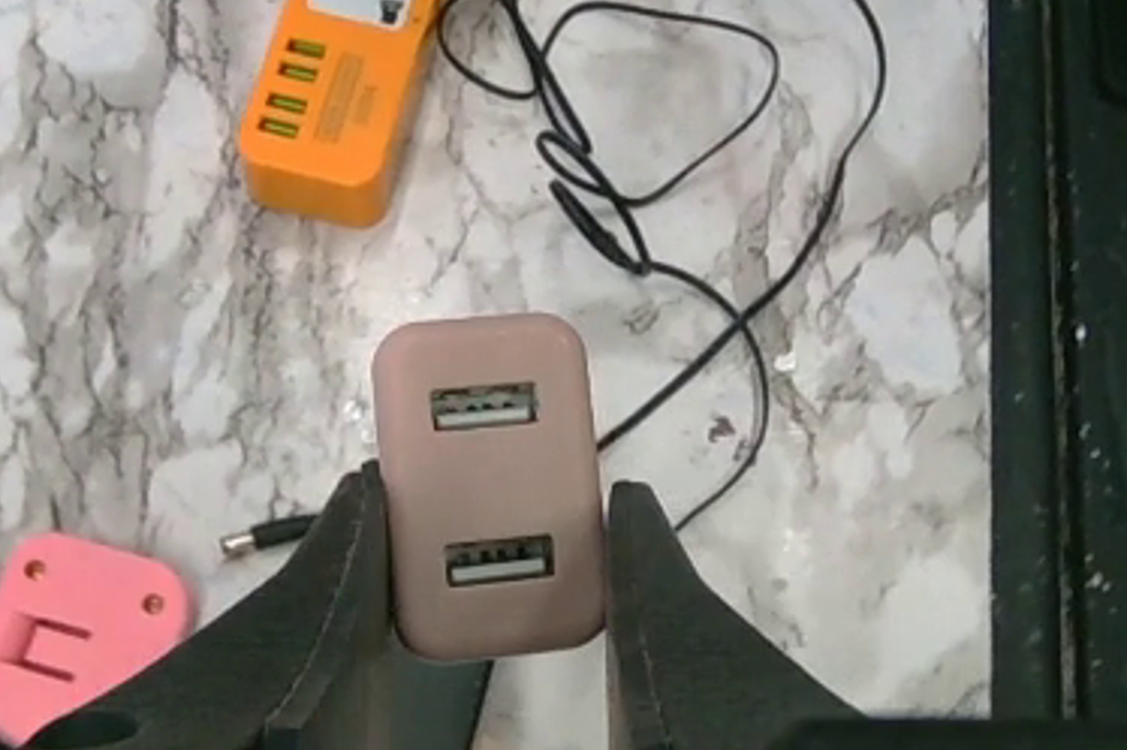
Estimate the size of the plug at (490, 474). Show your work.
Actual span ~ 3.9 cm
Edge pixels: (475, 320), (508, 656)
Span in pixels = sqrt((508 - 475)**2 + (656 - 320)**2) = 338 px
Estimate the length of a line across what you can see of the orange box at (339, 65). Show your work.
Actual span ~ 5.2 cm
Edge pixels: (268, 47), (417, 86)
Span in pixels = sqrt((417 - 268)**2 + (86 - 47)**2) = 154 px
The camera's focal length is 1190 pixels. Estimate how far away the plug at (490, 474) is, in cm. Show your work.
Distance = focal length * actual span / span in pixels = 1190 * 3.9 / 338 = 13.7 cm
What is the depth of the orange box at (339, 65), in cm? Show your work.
Distance = focal length * actual span / span in pixels = 1190 * 5.2 / 154 = 40.2 cm
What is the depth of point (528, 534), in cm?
13.7
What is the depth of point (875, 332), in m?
0.41
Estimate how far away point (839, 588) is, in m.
0.38
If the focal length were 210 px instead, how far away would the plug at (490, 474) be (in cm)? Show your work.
Distance = focal length * actual span / span in pixels = 210 * 3.9 / 338 = 2.4 cm
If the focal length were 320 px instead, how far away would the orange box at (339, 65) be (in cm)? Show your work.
Distance = focal length * actual span / span in pixels = 320 * 5.2 / 154 = 10.8 cm
